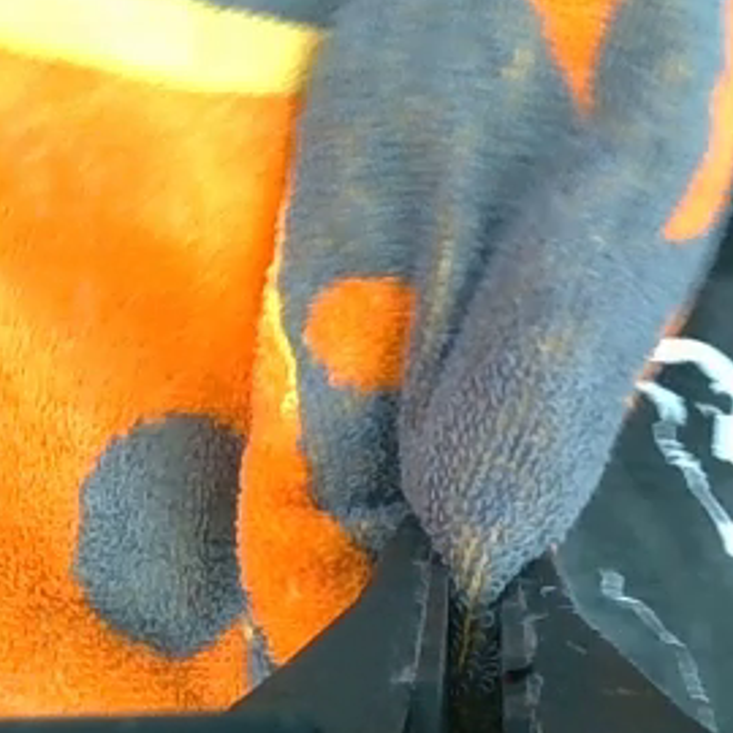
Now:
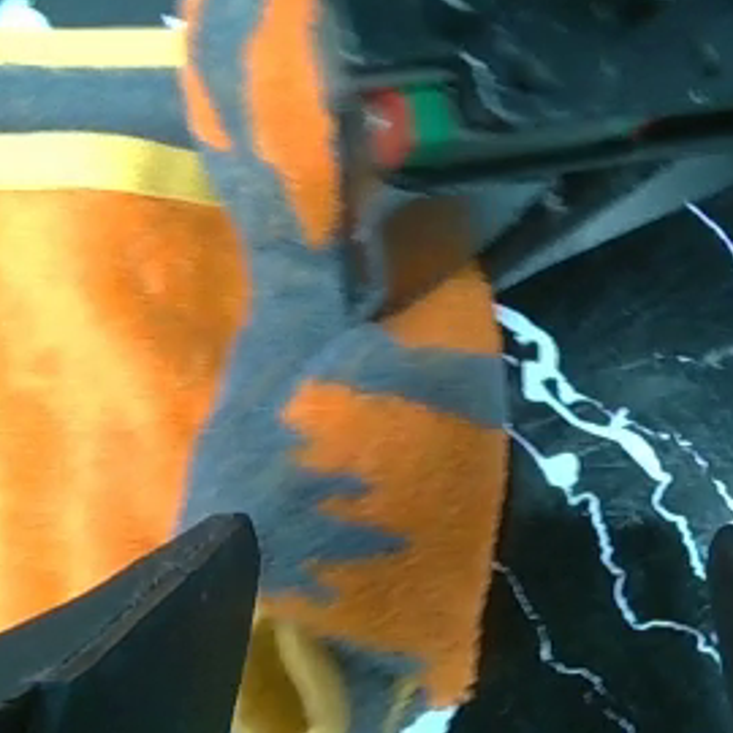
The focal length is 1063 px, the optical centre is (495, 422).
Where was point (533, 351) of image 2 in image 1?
[728, 404]
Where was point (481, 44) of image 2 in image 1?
moved
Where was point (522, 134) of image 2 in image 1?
moved
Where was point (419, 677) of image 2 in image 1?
out of view
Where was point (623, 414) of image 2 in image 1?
out of view
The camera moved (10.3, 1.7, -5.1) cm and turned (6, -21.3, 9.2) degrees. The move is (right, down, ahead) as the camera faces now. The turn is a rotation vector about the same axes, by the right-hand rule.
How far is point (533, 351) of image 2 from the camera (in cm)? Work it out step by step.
Match in image 1: (728, 404)
Lens distortion: small
Corrected for the turn = (728, 404) rotated by (-6, 21.3, -9.2) degrees = (1205, 444)
Shift in x = 1205 − 533 = 672 px
Pixels from centre = 1205 − 495 = 710 px
Depth = (focal length × move right − pixels from centre × move ahead) ÷ shift = (1063 × 10.3 − 710 × (-5.1)) ÷ 672 = (10948.9 − (-3621)) ÷ 672 = 14569.9 ÷ 672 = 21.7 cm
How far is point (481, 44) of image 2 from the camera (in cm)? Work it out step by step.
Match in image 1: it moved, so can't triangulate
Depth ≈ 9.7 cm
